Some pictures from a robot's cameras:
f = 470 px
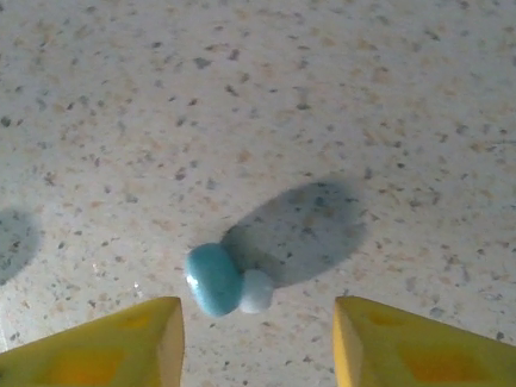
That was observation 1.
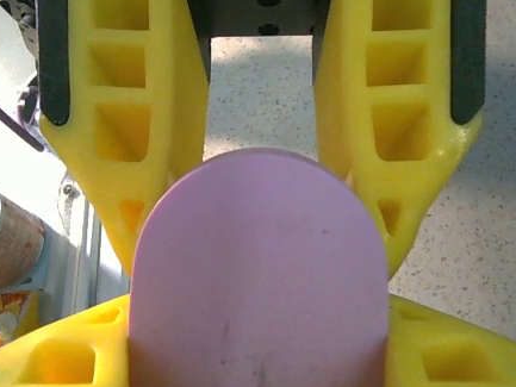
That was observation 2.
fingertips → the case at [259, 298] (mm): 27
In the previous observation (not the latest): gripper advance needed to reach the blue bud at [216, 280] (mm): 33
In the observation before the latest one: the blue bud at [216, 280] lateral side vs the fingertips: left
